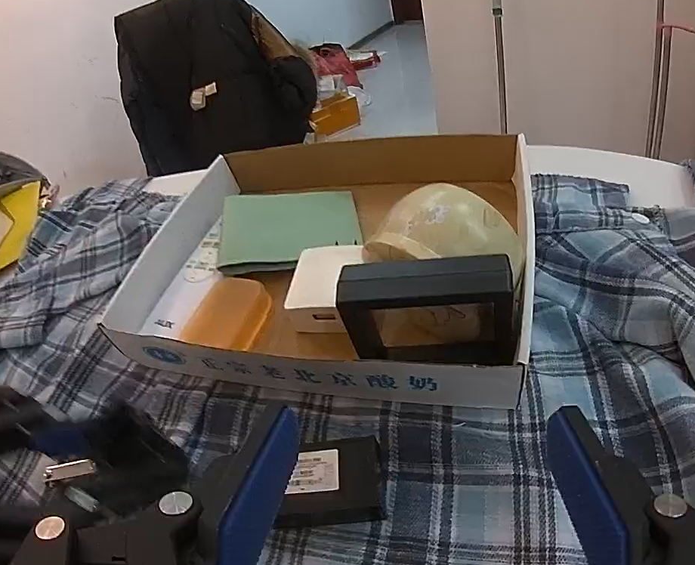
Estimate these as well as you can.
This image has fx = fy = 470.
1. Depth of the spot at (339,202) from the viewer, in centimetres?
33.1 centimetres
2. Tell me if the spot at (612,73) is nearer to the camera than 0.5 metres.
nope
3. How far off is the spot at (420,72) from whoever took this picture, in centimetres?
273.6 centimetres
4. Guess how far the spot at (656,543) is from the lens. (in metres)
0.057 metres
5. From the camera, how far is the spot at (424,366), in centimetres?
18.5 centimetres
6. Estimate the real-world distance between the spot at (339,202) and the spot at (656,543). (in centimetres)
29.8 centimetres
